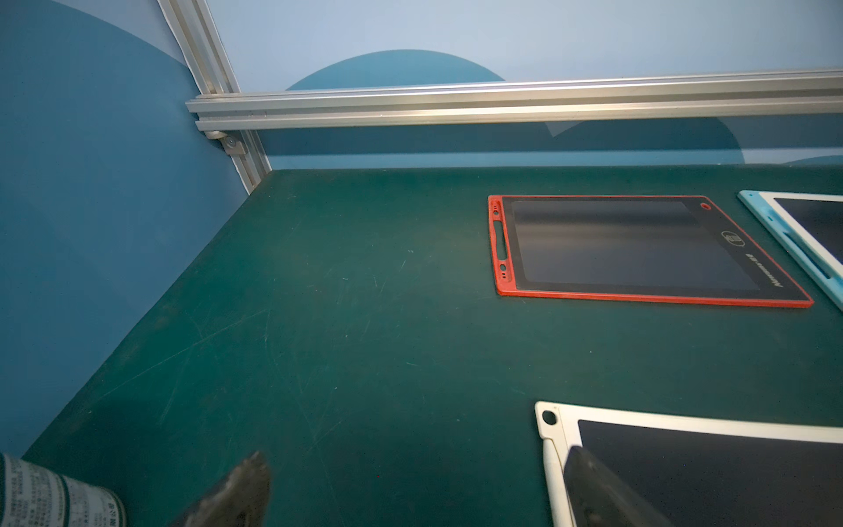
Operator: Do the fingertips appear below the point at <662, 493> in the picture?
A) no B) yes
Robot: A)
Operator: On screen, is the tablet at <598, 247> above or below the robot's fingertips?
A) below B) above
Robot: B)
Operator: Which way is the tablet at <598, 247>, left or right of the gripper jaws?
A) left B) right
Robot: B)
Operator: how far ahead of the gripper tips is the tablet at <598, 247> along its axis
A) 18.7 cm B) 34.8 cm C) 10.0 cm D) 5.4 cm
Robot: A)
